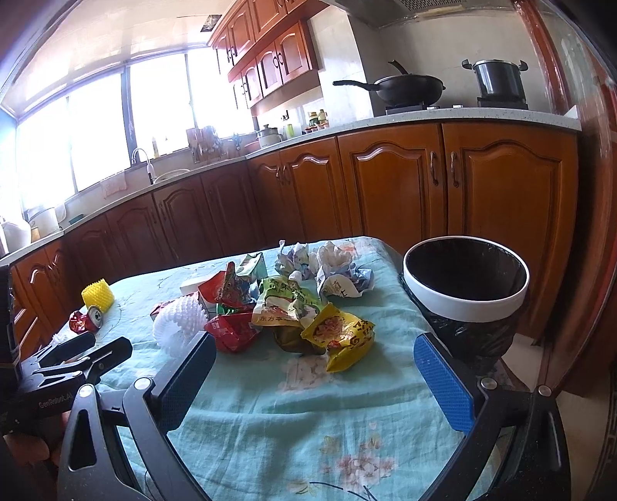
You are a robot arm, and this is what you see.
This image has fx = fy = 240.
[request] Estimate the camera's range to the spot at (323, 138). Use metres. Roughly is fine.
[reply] It's roughly 0.89 metres from the lens.
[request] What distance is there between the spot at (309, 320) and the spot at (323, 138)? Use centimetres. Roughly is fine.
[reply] Estimated: 87 centimetres.
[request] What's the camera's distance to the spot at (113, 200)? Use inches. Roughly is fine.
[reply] About 50 inches.
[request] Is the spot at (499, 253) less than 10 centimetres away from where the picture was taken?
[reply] no
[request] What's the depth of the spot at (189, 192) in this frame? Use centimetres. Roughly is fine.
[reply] The spot at (189, 192) sits about 129 centimetres away.
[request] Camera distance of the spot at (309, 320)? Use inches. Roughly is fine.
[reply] Maybe 10 inches.
